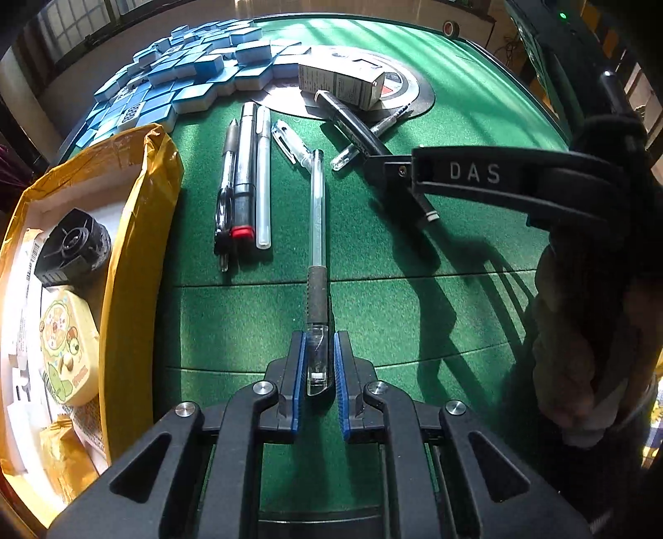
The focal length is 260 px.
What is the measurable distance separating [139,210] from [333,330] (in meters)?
0.121

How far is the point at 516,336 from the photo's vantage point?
0.429 ft

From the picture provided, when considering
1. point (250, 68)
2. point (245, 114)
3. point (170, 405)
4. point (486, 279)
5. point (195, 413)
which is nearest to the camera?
point (195, 413)

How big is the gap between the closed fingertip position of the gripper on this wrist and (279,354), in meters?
0.022

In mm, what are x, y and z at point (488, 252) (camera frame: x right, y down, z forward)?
(120, -15, 153)

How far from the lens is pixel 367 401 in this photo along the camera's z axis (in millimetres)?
75

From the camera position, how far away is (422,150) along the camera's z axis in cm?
8.1

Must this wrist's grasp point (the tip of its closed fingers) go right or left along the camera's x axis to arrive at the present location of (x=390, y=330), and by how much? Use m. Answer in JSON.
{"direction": "right", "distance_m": 0.039}

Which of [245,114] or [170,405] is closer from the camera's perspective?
[170,405]

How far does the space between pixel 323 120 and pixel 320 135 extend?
24 mm

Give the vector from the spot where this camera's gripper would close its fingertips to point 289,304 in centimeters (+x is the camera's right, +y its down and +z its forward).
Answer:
(-1.6, -1.7, 0.7)

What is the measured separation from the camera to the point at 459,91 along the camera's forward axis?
9.58 inches

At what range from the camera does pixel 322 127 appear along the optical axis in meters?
0.193

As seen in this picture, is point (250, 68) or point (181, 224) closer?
point (181, 224)

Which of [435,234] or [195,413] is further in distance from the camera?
[435,234]

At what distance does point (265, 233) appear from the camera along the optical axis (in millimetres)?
145

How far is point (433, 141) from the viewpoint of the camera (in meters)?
0.193

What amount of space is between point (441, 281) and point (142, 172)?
186 millimetres

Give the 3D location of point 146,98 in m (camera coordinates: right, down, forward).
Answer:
(-0.210, -0.211, 0.201)

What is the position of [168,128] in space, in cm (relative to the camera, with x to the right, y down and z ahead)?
(-15.1, -14.3, 19.1)

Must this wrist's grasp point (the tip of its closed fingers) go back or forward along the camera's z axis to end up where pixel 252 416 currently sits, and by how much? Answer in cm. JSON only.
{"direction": "back", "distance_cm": 6.5}

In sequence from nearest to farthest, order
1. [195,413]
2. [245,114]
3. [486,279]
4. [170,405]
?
[195,413] < [170,405] < [486,279] < [245,114]

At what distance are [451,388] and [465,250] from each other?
90 millimetres

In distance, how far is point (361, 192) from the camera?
0.167 metres

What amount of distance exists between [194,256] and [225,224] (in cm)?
3.1

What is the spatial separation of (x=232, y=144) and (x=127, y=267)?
0.124 meters

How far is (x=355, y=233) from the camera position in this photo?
0.507 ft
